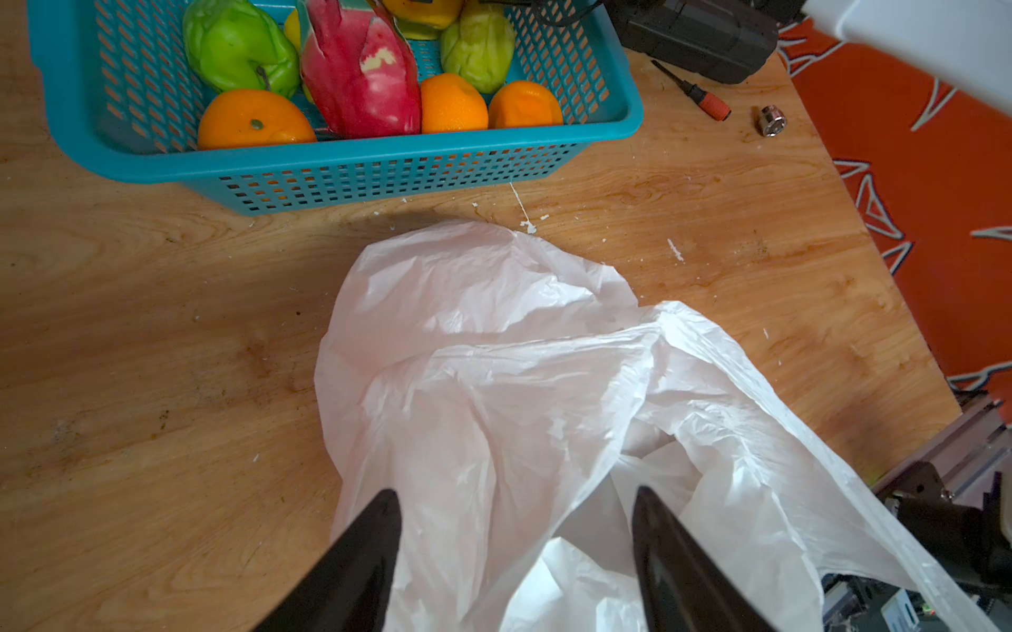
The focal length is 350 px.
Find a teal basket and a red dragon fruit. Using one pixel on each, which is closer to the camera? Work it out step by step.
Teal basket: at (128, 99), depth ≈ 19.8 cm
Red dragon fruit: at (360, 71), depth ≈ 24.3 cm
Compare the depths: 19.8 < 24.3
Answer: teal basket
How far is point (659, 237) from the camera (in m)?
0.40
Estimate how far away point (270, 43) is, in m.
0.26
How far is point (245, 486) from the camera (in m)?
0.23
